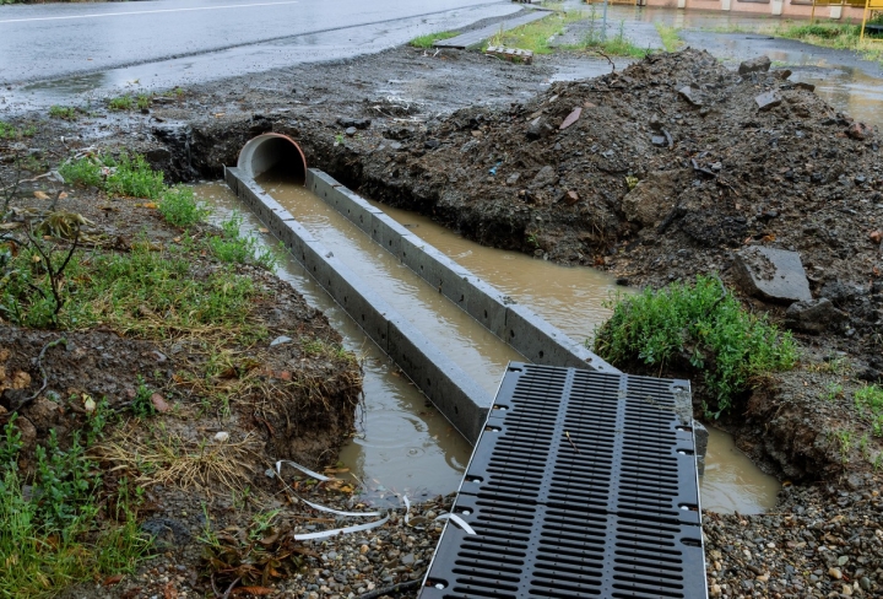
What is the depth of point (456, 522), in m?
3.281
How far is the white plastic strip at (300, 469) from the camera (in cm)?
450.0
